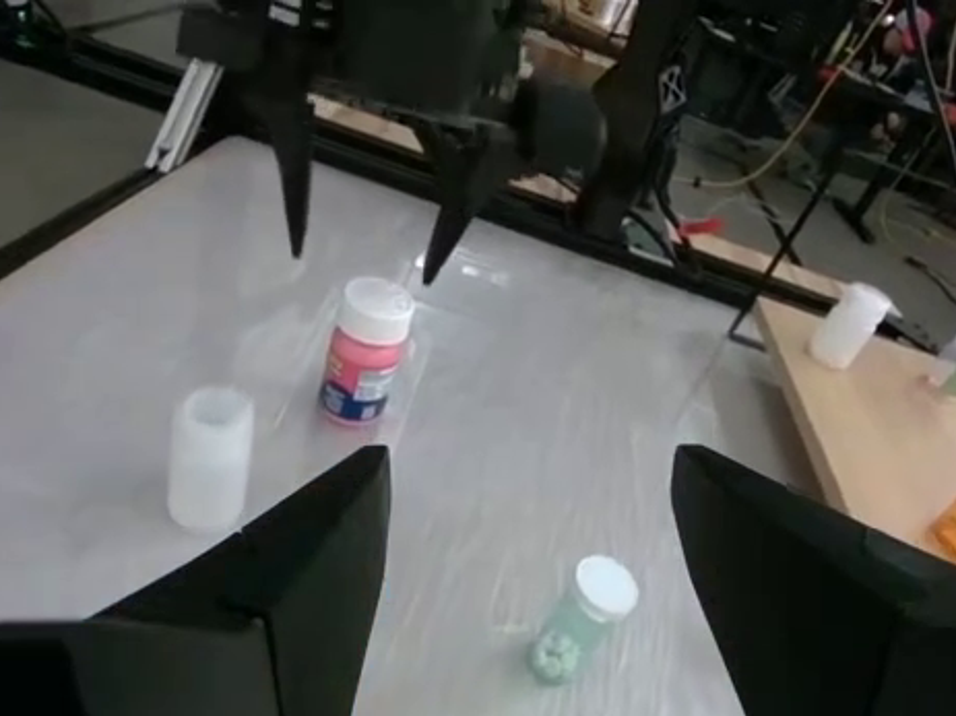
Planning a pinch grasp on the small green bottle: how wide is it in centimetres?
2.3
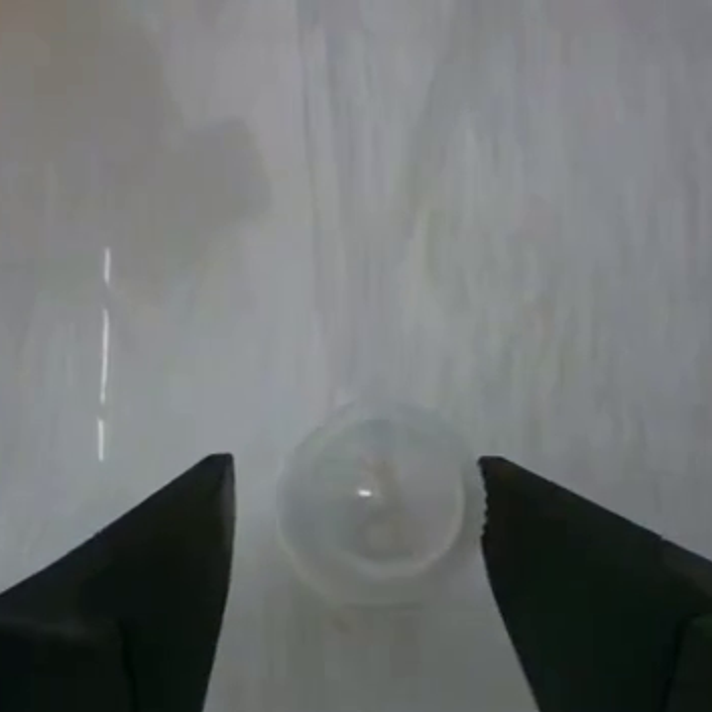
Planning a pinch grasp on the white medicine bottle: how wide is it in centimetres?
6.0
